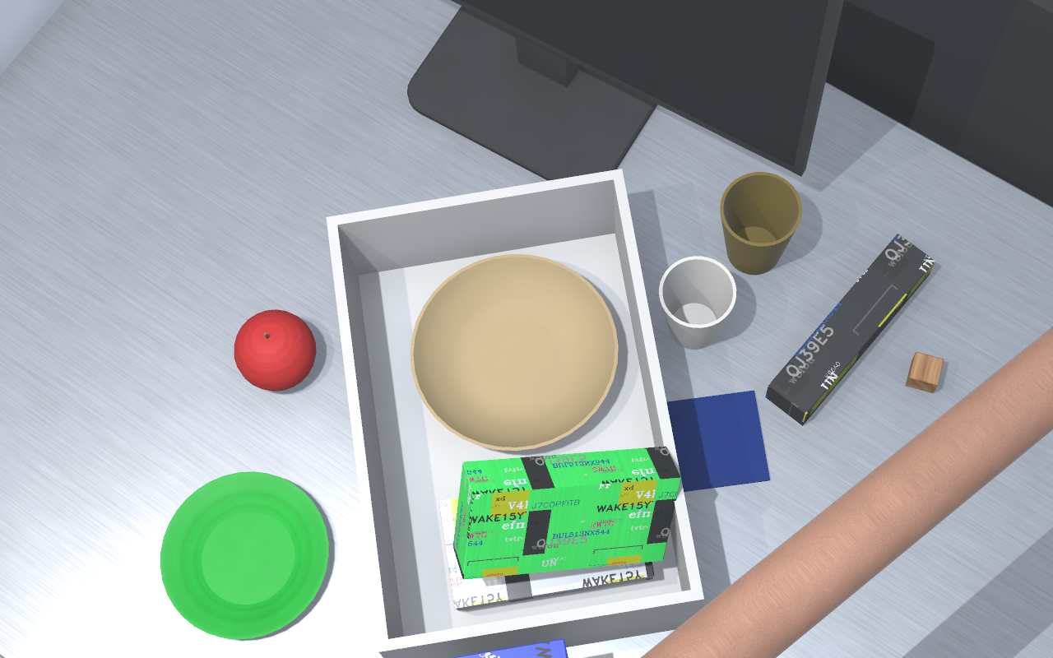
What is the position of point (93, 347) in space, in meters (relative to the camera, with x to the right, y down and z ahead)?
(-0.402, 0.017, 1.545)

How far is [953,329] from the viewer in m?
1.501

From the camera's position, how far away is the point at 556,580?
1.400 meters

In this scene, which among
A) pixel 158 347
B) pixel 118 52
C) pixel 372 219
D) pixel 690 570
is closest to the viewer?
pixel 690 570

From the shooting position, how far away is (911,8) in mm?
1443

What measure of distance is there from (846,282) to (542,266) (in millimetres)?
279

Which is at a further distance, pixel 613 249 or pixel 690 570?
pixel 613 249

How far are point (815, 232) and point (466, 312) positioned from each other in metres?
0.331

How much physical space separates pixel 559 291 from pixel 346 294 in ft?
0.670

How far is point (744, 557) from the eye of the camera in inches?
56.73

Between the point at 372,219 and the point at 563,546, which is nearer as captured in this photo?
the point at 563,546

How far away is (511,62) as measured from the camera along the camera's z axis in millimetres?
1610

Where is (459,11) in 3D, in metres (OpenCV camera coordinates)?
(-0.066, -0.311, 1.633)

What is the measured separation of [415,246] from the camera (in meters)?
1.508

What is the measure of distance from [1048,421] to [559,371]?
0.642 meters

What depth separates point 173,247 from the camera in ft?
5.167

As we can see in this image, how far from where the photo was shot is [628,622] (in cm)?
135.5
